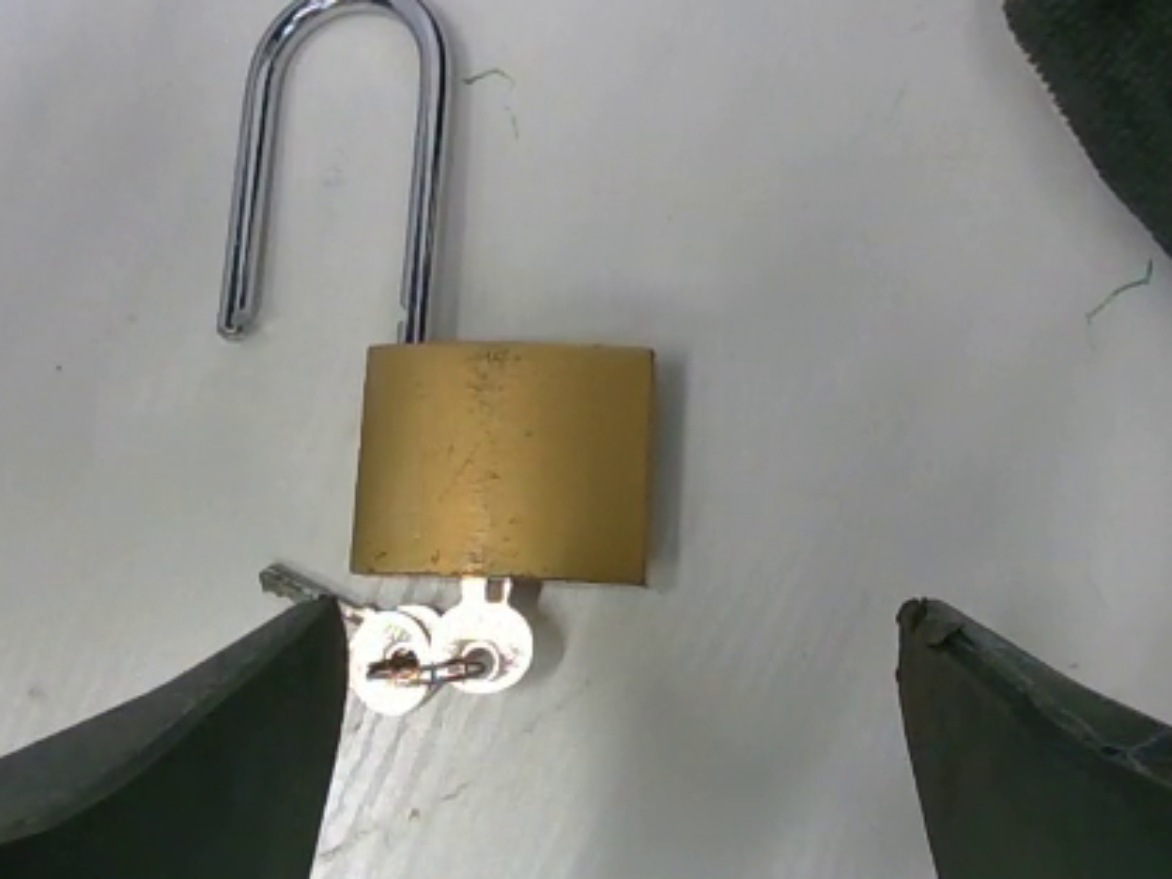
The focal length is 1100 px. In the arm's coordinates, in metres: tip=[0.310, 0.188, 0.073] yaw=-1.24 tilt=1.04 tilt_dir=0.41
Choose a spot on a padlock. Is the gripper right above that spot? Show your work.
Padlock: at (505, 452)
Going straight down, the gripper lands at: (663, 632)
Gap right in the picture: about -0.028 m
Gap up in the picture: about 0.033 m
Picture right, in the arm's axes = (cos(yaw), sin(yaw)) = (cos(-1.24), sin(-1.24)) = (0.325, -0.946)
Picture up, in the arm's axes = (-sin(yaw), cos(yaw)) = (0.946, 0.325)
Move = gap right * picture right + gap up * picture up = -0.028 * (0.325, -0.946) + 0.033 * (0.946, 0.325) = (0.022, 0.037) m
Goal = tip + move = (0.310, 0.188) + (0.022, 0.037) = (0.332, 0.225) m
Distance to move = sqrt(0.022^2 + 0.037^2) = 0.043 m
Lined up (within 0.02 m)? 0.043 >= 0.02, so no
